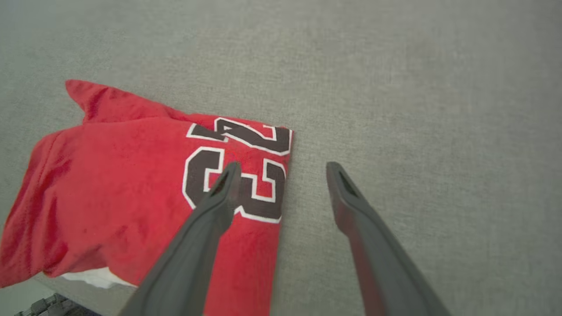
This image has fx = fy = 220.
Guess how far pixel (239,96) is from the lens. Give it in inches.
8.4 in
Which lies at the greater depth: pixel (274,261) or pixel (503,78)?
pixel (503,78)
Could you estimate how far pixel (120,104) is from the camera (inches)?
7.5 in
